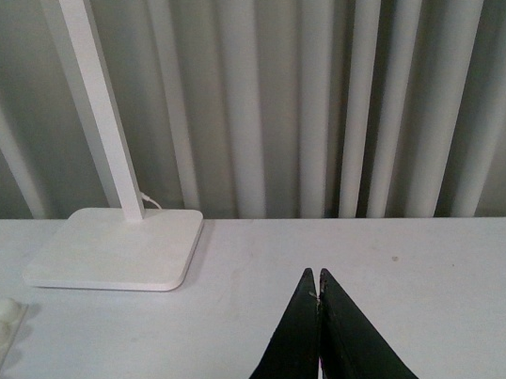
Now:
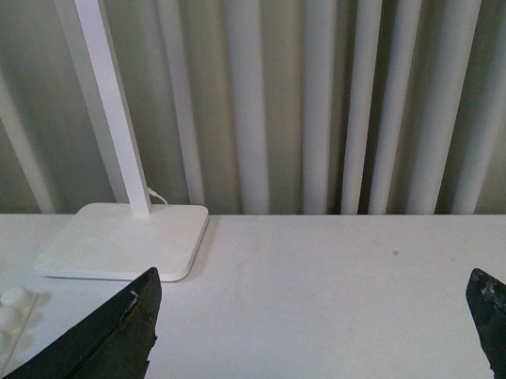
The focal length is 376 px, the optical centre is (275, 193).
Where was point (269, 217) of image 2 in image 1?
[266, 221]
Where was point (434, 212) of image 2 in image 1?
[433, 214]
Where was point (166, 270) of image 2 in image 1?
[160, 279]
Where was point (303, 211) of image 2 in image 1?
[300, 212]
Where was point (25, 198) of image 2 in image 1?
[16, 202]
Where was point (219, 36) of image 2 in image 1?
[212, 35]
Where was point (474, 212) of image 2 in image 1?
[475, 214]
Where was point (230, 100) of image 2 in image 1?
[224, 101]
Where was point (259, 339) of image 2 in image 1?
[255, 352]
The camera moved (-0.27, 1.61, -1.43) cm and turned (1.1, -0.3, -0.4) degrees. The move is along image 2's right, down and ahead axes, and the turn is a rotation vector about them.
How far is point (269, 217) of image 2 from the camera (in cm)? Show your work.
Match in image 1: (266, 221)
Lens distortion: small
Corrected for the turn = (266, 221) rotated by (-1.1, 0.3, 0.4) degrees = (268, 228)
Shift in y = 228 - 217 = 11 px
Pixels from centre = 228 - 193 = 35 px
Depth = (focal length × move down - pixels from centre × move ahead) / shift = (376 × 1.61 - 35 × (-1.43)) / 11 = (605.36 - (-50.05)) / 11 = 655.41 / 11 = 59.6 cm
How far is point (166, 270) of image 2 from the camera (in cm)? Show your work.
Match in image 1: (160, 279)
Lens distortion: small
Corrected for the turn = (160, 279) rotated by (-1.1, 0.3, 0.4) degrees = (161, 286)
Shift in y = 286 - 270 = 16 px
Pixels from centre = 286 - 193 = 93 px
Depth = (focal length × move down - pixels from centre × move ahead) / shift = (376 × 1.61 - 93 × (-1.43)) / 16 = (605.36 - (-132.99)) / 16 = 738.35 / 16 = 46.1 cm
